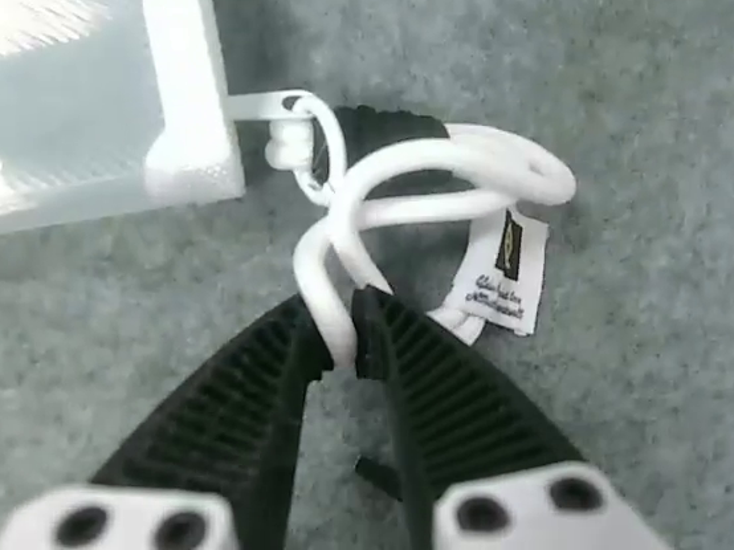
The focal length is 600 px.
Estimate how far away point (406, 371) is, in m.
0.104
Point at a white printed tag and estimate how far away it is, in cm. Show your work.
Position in the image: (498, 278)
Opposite edges: (488, 319), (524, 217)
Apparent size = sqrt((524 - 488)^2 + (319 - 217)^2) = 108 px
Actual size: about 2.5 cm
Depth = focal length * actual size / apparent size = 600 * 2.5 / 108 = 13.9 cm
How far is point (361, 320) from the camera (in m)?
0.121
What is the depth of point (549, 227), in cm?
14.4
